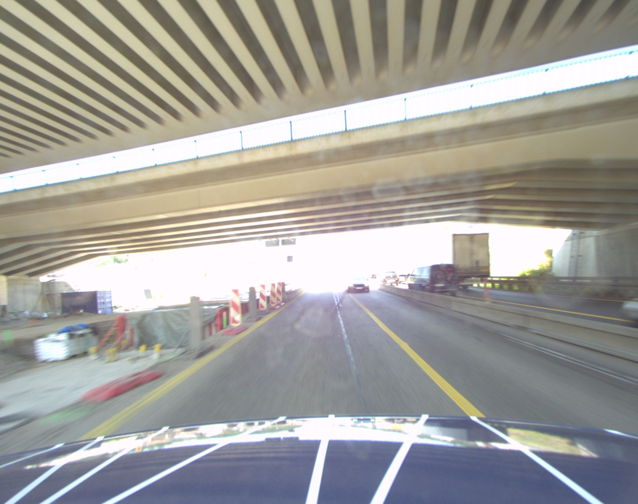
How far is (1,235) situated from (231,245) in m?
13.7

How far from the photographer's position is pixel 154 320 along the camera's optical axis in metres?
10.3

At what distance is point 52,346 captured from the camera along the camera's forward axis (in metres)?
9.18

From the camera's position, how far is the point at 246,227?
18116mm

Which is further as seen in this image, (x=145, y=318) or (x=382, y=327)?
(x=145, y=318)

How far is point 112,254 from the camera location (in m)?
27.1

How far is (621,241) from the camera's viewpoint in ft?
51.3

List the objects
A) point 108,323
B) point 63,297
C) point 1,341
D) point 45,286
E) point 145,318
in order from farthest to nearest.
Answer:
point 45,286 > point 63,297 > point 108,323 > point 1,341 > point 145,318

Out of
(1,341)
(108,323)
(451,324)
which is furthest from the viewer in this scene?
(108,323)

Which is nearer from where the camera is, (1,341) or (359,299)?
(1,341)

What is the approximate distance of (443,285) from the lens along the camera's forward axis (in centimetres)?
1425

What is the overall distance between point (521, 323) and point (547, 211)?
12153 millimetres

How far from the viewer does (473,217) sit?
18904 millimetres

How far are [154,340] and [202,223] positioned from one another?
8.29 m

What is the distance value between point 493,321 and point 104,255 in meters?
32.0

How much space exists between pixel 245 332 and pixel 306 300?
9915 mm

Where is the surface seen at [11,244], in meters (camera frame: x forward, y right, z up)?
(21.09, -21.94, 0.41)

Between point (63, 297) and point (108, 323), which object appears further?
point (63, 297)

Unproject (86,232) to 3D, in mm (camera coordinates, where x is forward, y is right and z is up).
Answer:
(19177, -15197, 1186)

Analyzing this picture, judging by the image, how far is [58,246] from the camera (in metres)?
21.7

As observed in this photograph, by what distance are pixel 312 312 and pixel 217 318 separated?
13.2 feet

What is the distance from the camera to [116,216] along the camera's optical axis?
16069 millimetres

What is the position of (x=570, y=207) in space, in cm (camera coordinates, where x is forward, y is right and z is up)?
(1443, 1353, 237)
